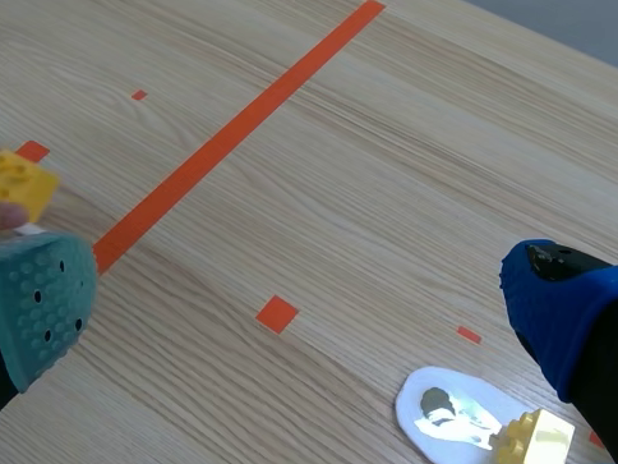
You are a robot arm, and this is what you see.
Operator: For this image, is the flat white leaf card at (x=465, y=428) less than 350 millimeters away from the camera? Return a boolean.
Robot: True
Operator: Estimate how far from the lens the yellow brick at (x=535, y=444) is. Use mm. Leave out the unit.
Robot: 239
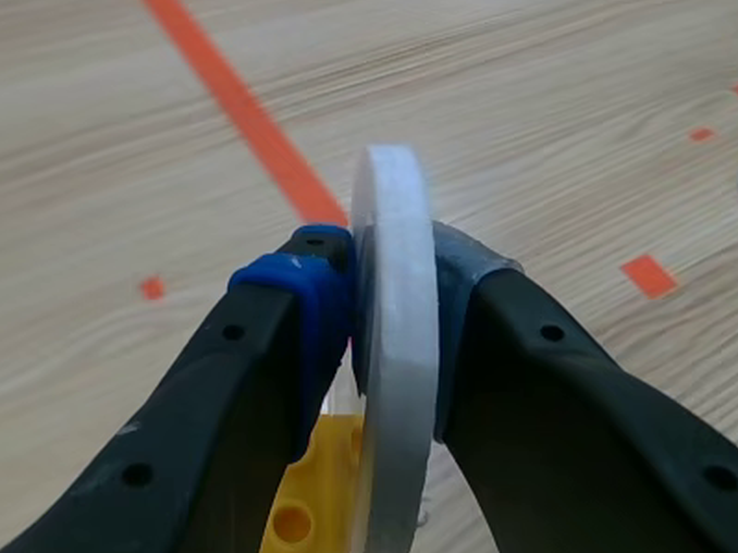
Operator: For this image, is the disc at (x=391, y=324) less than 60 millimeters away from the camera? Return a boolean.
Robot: False
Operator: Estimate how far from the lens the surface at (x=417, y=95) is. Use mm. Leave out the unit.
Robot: 391
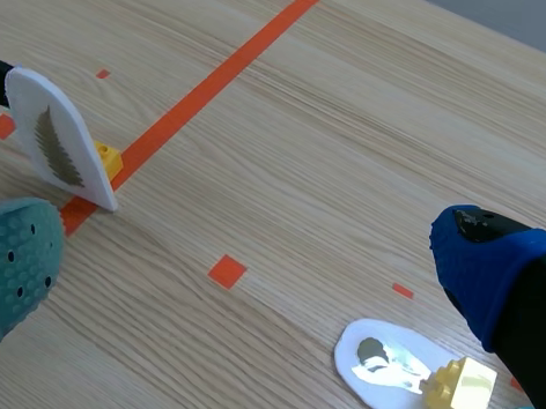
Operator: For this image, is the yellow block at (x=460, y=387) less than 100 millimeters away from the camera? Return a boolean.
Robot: False
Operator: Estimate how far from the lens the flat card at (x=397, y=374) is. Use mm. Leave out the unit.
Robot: 280
